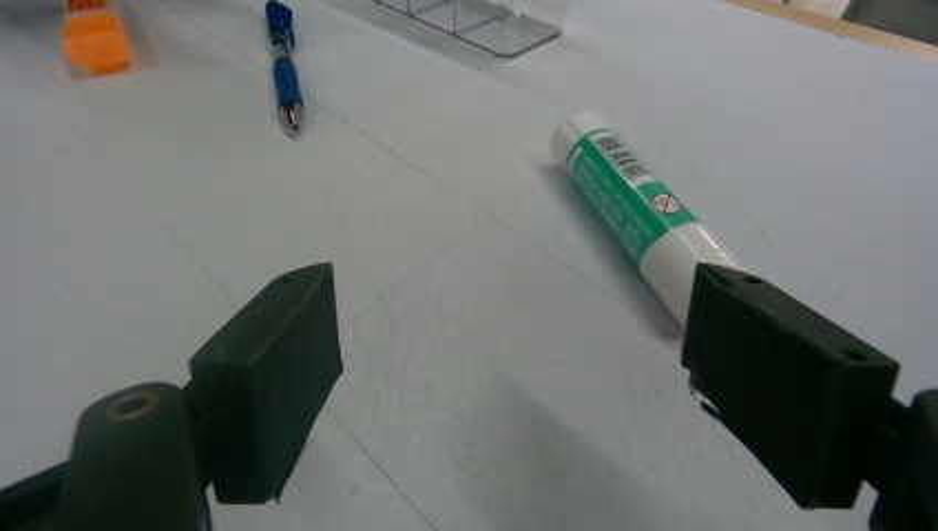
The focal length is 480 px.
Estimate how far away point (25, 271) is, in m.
0.17
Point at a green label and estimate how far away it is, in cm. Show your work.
Pixel: (640, 209)
Edge pixels: (598, 210), (649, 171)
Apparent size = √((649 - 598)² + (210 - 171)²) = 64 px
Actual size ≈ 2.2 cm
Depth = focal length · actual size / apparent size = 480 · 2.2 / 64 = 16.5 cm
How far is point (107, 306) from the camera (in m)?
0.16
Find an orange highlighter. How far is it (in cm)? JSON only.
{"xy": [96, 47], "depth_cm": 24.4}
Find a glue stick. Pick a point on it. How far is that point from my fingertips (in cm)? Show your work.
Where the fingertips would meet: pixel (506, 293), depth ≈ 11.2 cm
Glue stick: pixel (666, 240), depth ≈ 15.4 cm
Ahead = object depth - fingertip depth = 15.4 - 11.2 = 4.2 cm
Right of the fingertips ≈ 5.5 cm
Down from the fingertips ≈ -1.4 cm
Distance = √(ahead² + right² + down²) = √(4.2² + 5.5² + (-1.4)²) = 7.1 cm
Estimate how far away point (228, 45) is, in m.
0.28
